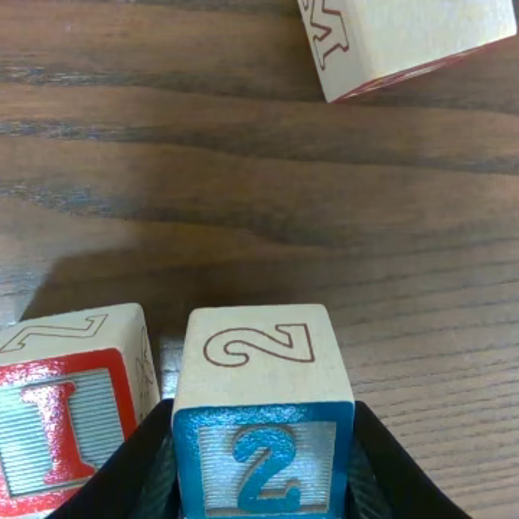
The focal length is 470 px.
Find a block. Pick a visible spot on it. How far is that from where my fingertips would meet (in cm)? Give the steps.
Where the fingertips would meet: pixel (254, 425), depth: about 9.5 cm
Block: pixel (263, 411), depth: about 7.3 cm
Ahead = object depth - fingertip depth = 7.3 - 9.5 = -2.2 cm
Right of the fingertips: about 0.2 cm
Down from the fingertips: about -1.0 cm
Total distance = sqrt(ahead^2 + right^2 + down^2) = sqrt((-2.2)^2 + 0.2^2 + (-1.0)^2) = 2.4 cm
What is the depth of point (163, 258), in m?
0.111
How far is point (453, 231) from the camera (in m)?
0.119
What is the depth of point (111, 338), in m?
0.087
